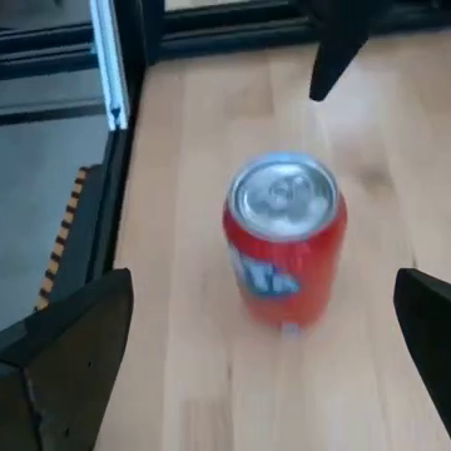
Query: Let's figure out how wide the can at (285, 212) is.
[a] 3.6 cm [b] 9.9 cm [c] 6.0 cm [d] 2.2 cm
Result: c
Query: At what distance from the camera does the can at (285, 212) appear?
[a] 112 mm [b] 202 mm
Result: b
